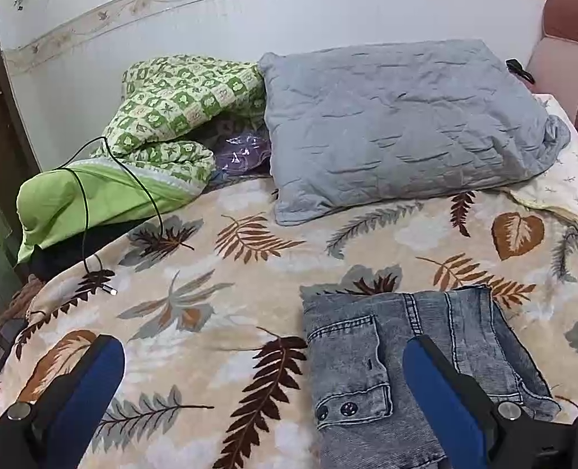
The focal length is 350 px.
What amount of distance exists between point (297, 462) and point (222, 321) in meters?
0.216

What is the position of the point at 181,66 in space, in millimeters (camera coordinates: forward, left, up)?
(786, 269, 437)

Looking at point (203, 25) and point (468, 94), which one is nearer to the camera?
point (468, 94)

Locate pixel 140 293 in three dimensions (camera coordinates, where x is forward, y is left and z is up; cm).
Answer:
(51.1, 23.6, -9.5)

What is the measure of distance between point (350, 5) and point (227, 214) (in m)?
0.722

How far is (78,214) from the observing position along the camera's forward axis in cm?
56.8

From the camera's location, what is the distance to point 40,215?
54.2 cm

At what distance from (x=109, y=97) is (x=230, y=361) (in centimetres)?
98.5

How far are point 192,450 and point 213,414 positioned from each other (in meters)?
0.047

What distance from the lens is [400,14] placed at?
84.7 cm

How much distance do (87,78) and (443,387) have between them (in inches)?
48.17

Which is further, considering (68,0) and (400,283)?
(68,0)

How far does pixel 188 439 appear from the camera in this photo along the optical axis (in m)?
0.293

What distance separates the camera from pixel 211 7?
32.78 inches

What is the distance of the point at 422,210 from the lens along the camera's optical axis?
24.11 inches

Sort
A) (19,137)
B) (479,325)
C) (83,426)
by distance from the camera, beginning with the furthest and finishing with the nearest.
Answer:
(19,137), (479,325), (83,426)

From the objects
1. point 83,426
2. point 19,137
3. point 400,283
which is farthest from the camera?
point 19,137

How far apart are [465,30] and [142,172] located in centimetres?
103.8

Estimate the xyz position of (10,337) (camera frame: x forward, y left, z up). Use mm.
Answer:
(420, 466, -173)

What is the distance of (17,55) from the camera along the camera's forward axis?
0.800 m

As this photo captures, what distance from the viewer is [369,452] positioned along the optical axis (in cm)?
22.6

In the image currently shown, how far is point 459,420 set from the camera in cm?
7.4

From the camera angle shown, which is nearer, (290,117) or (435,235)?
(435,235)
